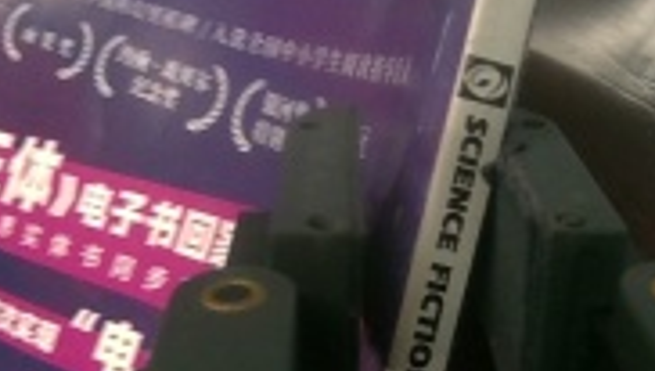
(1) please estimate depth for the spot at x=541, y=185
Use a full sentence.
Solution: The camera is separated from the spot at x=541, y=185 by 8.1 cm.
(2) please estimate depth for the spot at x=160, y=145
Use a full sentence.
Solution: The camera is separated from the spot at x=160, y=145 by 16.3 cm.
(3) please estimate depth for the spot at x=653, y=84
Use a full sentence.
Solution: The camera is separated from the spot at x=653, y=84 by 11.4 cm.
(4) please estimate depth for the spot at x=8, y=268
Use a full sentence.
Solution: The camera is separated from the spot at x=8, y=268 by 17.9 cm.
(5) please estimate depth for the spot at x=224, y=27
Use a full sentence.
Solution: The camera is separated from the spot at x=224, y=27 by 15.8 cm.
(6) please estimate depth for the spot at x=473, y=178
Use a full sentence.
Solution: The camera is separated from the spot at x=473, y=178 by 8.6 cm.
